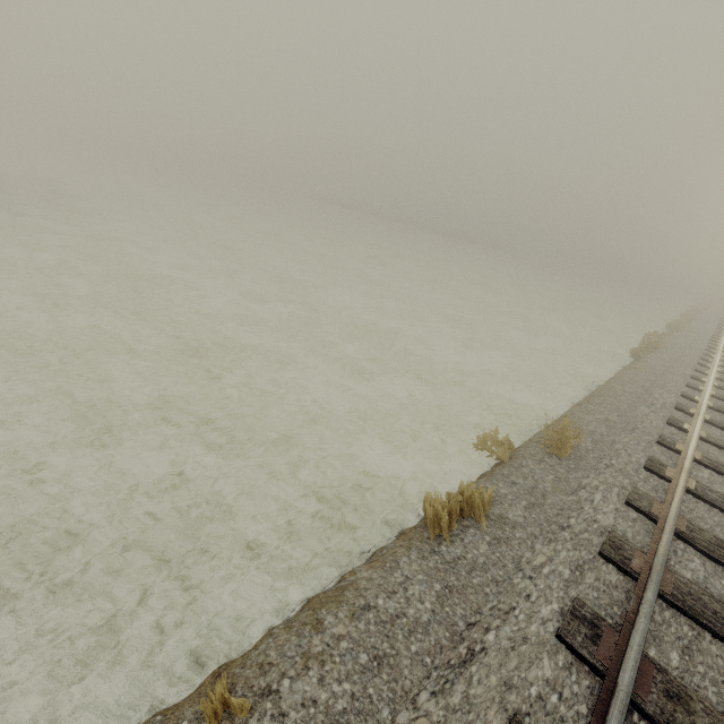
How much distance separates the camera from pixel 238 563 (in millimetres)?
4480

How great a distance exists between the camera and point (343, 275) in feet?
65.1

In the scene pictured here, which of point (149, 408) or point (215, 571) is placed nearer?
point (215, 571)

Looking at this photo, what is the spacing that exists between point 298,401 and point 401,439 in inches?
93.9

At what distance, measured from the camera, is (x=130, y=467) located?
17.7ft

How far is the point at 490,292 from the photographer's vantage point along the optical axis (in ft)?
81.9

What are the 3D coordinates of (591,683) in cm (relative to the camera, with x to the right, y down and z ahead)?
(185, 260, 293)

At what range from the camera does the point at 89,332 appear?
8.57 metres

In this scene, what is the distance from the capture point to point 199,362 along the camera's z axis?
8.51m

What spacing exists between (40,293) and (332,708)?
462 inches

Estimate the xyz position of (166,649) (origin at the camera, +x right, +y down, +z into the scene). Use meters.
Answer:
(-1.92, 2.83, 3.55)

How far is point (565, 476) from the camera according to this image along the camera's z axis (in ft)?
18.5

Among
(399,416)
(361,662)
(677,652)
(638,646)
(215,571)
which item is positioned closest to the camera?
(361,662)

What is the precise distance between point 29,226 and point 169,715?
58.8 feet

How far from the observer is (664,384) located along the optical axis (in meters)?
10.9

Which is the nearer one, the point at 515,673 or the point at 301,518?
the point at 515,673

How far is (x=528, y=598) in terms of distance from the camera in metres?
3.52

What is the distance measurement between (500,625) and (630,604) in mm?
1459

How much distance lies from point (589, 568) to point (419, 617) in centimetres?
211

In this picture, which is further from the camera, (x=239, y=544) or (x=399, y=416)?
(x=399, y=416)

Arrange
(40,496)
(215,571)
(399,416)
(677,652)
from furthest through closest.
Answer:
(399,416) > (40,496) > (215,571) > (677,652)
